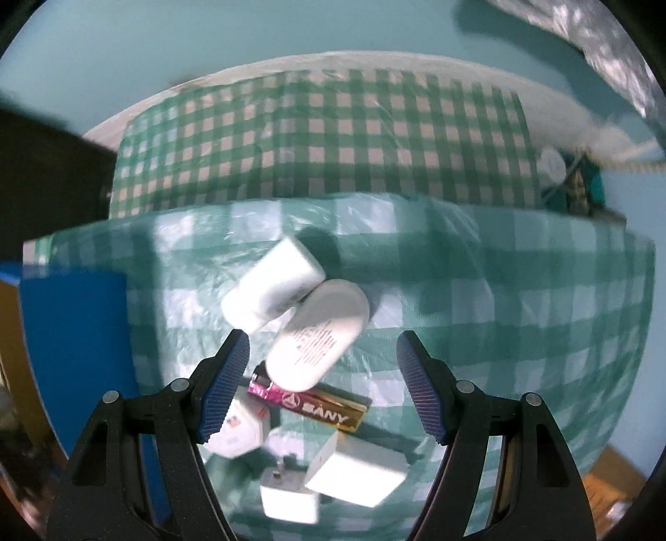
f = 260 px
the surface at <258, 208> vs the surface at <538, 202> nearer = the surface at <258, 208>
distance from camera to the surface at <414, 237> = 14.7 centimetres
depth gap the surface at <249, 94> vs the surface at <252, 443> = 33.7 centimetres
